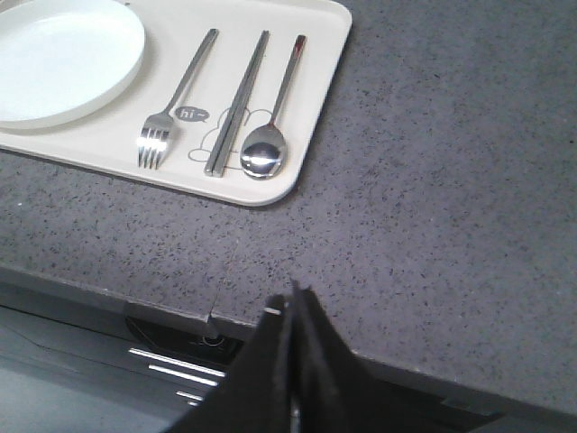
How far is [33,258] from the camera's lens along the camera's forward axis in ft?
1.069

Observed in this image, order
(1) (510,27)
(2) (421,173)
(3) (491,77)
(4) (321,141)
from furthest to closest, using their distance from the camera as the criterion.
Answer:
(1) (510,27)
(3) (491,77)
(4) (321,141)
(2) (421,173)

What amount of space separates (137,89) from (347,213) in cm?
23.2

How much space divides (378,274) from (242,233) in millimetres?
103

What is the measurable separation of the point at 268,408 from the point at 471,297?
26.7 centimetres

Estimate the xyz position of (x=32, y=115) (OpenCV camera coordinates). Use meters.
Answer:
(-0.223, -0.080, 0.393)

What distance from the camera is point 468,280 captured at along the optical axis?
30.5 cm

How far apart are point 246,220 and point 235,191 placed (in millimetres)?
26

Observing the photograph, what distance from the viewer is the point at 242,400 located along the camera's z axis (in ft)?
0.226

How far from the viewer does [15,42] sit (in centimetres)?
45.6

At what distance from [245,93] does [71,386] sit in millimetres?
936

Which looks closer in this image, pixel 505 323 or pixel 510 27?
pixel 505 323

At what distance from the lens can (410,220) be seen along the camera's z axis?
332mm

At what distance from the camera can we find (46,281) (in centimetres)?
32.0

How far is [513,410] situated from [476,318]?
0.058 meters

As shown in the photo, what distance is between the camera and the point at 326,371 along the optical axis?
7.7 centimetres

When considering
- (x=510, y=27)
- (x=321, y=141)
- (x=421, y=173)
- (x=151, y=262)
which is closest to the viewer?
(x=151, y=262)

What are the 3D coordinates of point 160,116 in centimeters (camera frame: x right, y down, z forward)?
(-10.7, -7.6, 38.2)

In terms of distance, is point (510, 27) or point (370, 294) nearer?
point (370, 294)

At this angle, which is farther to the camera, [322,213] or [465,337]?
[322,213]

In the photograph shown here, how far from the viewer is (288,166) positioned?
362 millimetres

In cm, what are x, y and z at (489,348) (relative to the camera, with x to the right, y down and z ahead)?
(12.7, 8.9, 28.1)

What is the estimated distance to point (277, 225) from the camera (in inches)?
13.18
